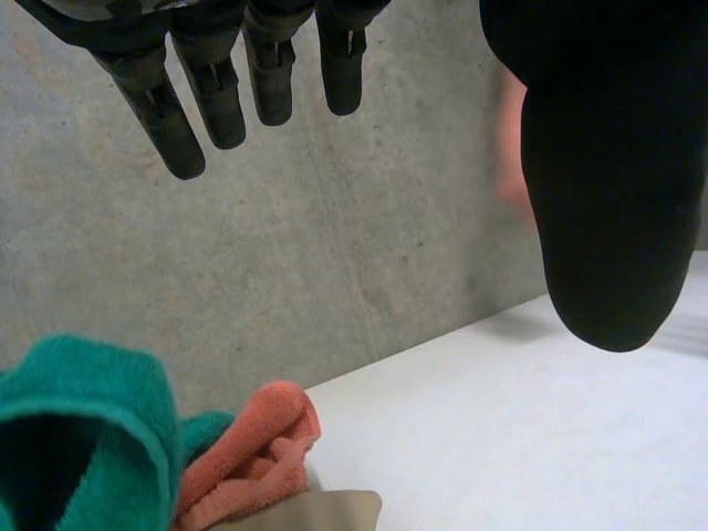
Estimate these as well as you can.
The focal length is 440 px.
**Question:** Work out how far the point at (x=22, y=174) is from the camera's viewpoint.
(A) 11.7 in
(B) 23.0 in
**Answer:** B

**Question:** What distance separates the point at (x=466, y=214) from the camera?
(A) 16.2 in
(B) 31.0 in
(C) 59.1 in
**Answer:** B

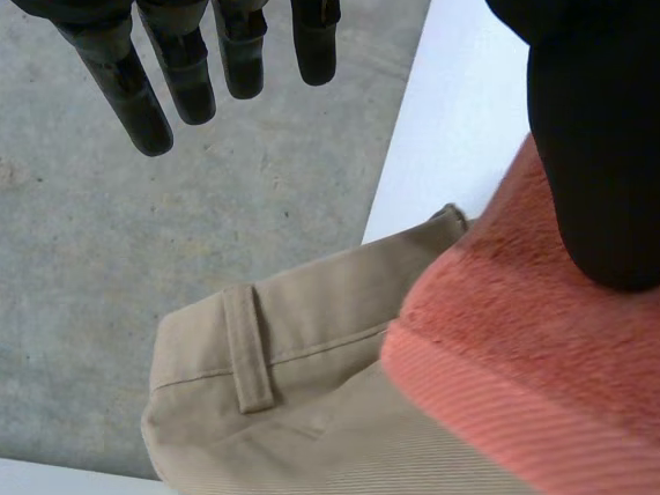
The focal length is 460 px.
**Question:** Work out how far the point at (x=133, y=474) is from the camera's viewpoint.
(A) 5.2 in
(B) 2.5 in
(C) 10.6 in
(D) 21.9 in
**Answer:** D

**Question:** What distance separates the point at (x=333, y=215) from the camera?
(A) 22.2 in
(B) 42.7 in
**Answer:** A

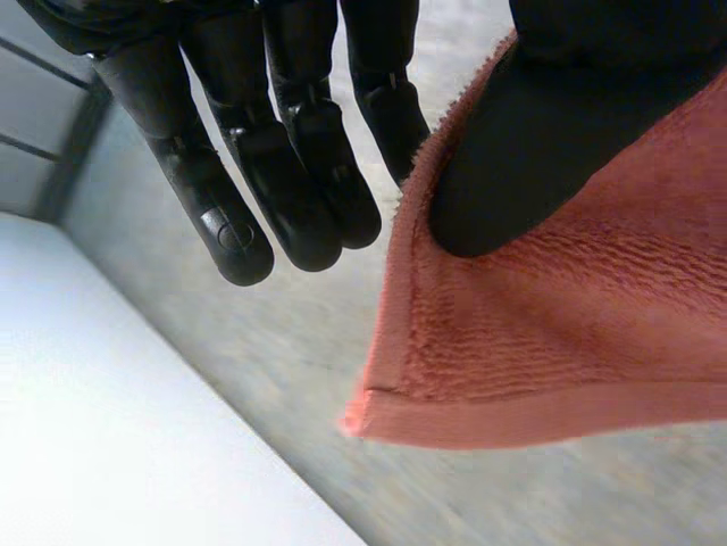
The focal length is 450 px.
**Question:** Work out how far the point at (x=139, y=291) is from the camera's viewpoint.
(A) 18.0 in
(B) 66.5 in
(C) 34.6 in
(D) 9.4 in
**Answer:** C

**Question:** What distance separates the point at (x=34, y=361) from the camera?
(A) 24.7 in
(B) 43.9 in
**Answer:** A

